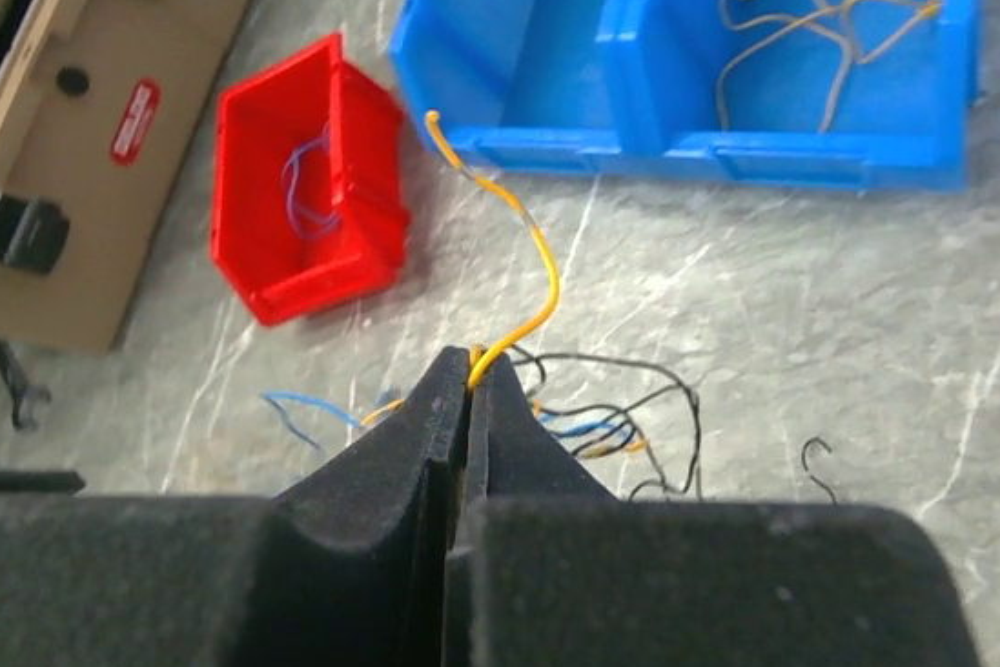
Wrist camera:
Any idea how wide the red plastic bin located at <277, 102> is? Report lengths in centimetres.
Close to 13.3cm.
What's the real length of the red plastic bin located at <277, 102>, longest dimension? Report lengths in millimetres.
Looks like 187mm.
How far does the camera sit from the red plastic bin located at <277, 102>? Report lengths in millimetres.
It's 609mm away.
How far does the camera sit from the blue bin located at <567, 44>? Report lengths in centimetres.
The depth is 54.6cm.
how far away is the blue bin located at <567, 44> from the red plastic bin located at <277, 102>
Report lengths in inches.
Estimated: 9.0in.
